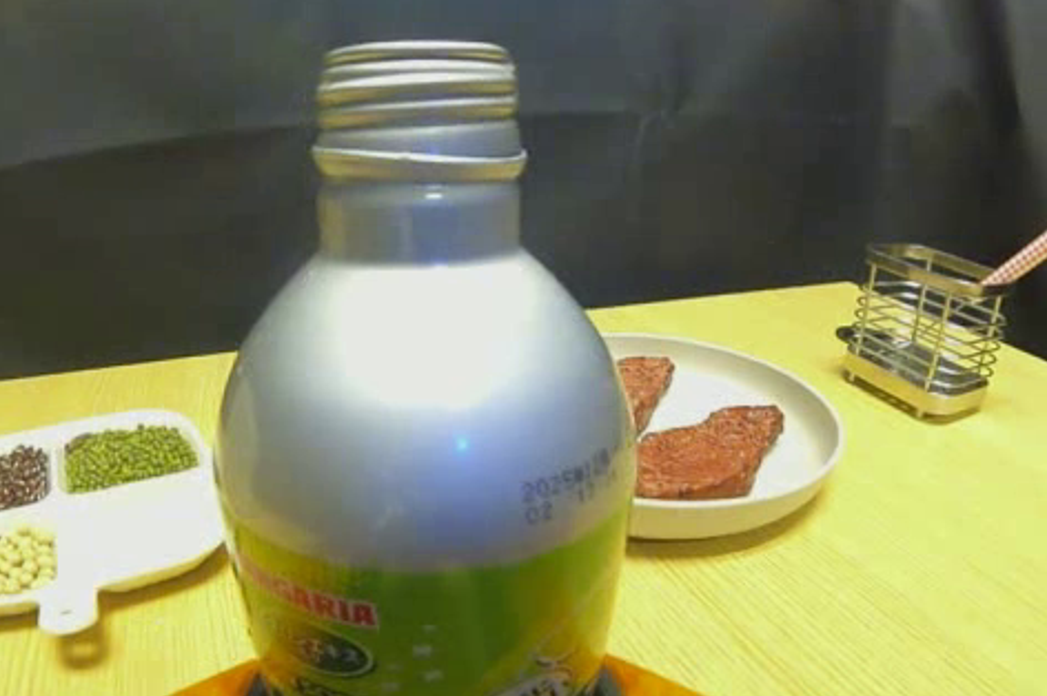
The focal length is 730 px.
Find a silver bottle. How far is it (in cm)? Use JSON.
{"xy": [427, 417], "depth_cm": 8.2}
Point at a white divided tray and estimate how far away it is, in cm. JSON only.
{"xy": [140, 528], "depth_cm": 27.3}
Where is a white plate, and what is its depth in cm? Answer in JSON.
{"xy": [724, 377], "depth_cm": 40.8}
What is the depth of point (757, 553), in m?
0.27
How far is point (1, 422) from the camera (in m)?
0.38
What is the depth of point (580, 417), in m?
0.09
